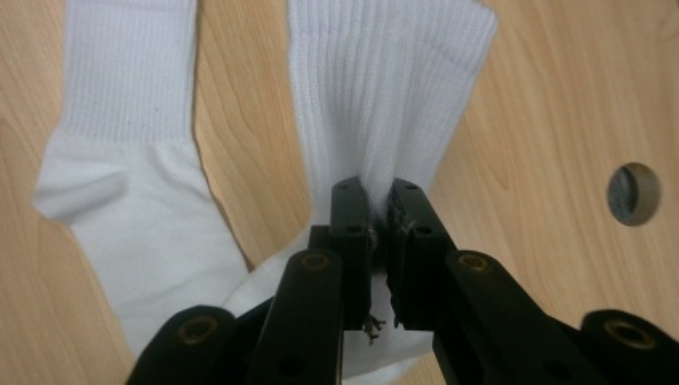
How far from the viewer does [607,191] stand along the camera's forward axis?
267mm

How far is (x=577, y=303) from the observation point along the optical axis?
0.264 meters

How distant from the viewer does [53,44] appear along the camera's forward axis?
0.651 ft

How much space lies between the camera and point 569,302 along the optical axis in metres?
0.263

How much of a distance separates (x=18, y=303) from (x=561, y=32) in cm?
39.8

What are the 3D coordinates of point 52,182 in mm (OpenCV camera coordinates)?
(-162, -6, 195)

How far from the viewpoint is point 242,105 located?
0.713ft

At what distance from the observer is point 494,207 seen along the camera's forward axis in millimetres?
249

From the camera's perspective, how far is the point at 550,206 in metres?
0.258

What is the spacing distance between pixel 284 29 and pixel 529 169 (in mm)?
197

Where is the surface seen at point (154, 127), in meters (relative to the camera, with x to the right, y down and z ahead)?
(-0.109, -0.038, 0.205)

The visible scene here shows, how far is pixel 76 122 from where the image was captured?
0.197 metres

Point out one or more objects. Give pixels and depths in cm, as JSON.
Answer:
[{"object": "white sock", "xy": [385, 103], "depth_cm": 10.9}]

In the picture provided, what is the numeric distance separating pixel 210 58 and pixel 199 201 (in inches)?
3.46

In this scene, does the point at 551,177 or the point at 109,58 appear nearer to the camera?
the point at 109,58

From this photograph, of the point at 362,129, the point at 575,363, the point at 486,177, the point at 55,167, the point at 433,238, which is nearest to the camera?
the point at 575,363

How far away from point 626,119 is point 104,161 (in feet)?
1.206

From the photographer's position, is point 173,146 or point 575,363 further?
point 173,146
